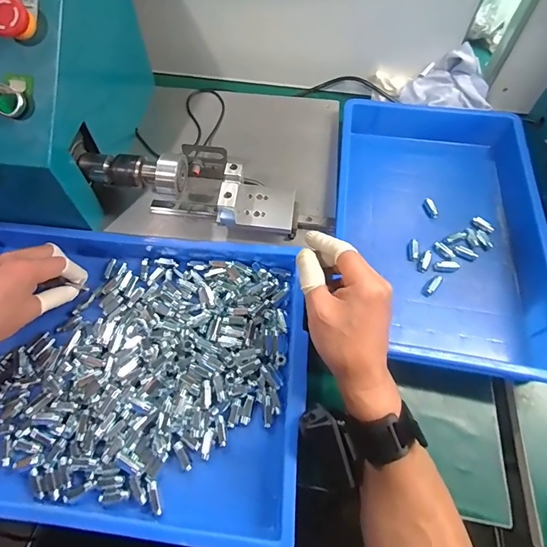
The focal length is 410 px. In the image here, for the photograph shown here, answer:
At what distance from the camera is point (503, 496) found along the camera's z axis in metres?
0.438

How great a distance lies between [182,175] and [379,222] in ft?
0.901

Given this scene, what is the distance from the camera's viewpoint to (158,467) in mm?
434

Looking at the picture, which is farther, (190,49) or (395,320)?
(190,49)

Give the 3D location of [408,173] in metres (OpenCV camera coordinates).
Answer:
(0.201, -0.154, 0.600)

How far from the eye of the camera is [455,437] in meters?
0.465

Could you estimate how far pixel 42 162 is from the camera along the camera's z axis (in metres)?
0.395

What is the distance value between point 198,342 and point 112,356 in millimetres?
94

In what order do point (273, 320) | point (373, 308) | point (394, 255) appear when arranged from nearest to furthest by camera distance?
1. point (373, 308)
2. point (273, 320)
3. point (394, 255)

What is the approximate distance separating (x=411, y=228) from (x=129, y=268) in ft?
1.235

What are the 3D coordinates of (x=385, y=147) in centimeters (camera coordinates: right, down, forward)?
(17.5, -20.1, 61.9)

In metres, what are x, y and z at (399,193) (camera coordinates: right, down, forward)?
(0.180, -0.118, 0.579)

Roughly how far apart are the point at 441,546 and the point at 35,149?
0.507 m

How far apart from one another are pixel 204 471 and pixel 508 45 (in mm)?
679

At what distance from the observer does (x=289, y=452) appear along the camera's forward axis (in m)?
0.414

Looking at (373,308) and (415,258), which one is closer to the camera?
(373,308)

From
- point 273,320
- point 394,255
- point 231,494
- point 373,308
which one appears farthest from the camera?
point 394,255

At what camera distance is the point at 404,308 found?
513 millimetres

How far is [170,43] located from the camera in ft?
2.067

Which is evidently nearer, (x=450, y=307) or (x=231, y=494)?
(x=231, y=494)

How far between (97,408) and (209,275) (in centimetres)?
18.3

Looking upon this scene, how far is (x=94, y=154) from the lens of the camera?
48.4 centimetres

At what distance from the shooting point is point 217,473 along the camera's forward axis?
1.443 feet
